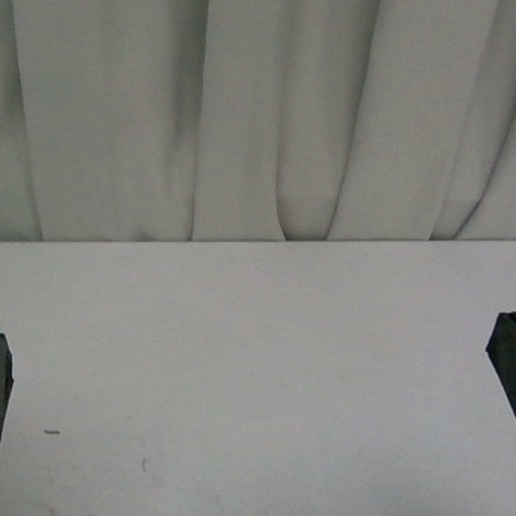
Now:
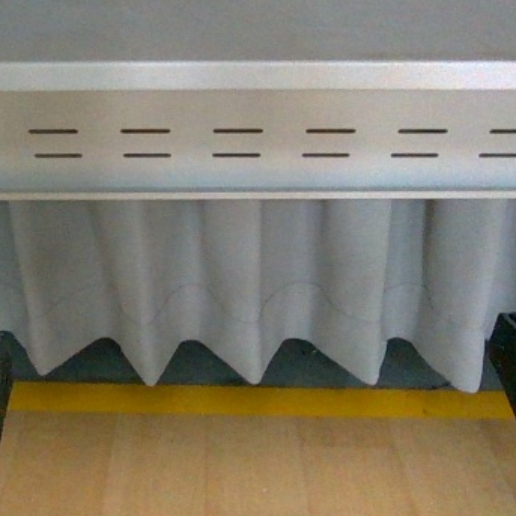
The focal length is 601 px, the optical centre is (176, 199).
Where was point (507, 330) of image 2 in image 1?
on the gripper
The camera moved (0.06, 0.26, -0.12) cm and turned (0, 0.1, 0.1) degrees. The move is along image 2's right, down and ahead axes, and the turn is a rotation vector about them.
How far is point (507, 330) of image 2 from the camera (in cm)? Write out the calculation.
In image 1: it moves with the camera, so can't triangulate
Estimated depth: about 9.6 cm
